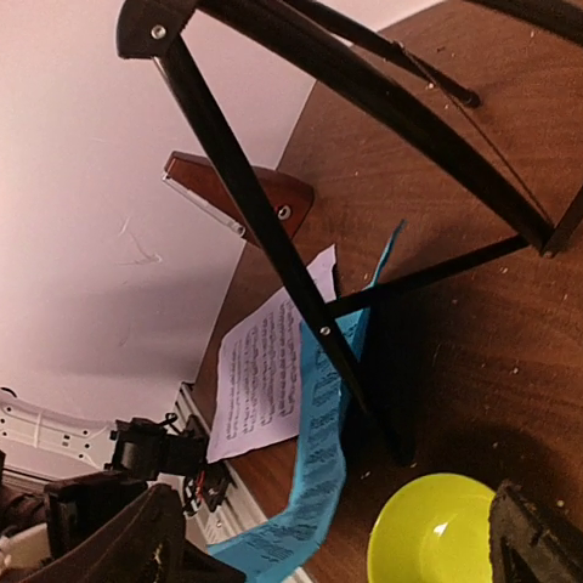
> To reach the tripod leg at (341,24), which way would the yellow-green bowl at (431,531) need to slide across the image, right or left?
left
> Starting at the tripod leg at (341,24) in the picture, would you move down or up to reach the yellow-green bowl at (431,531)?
down
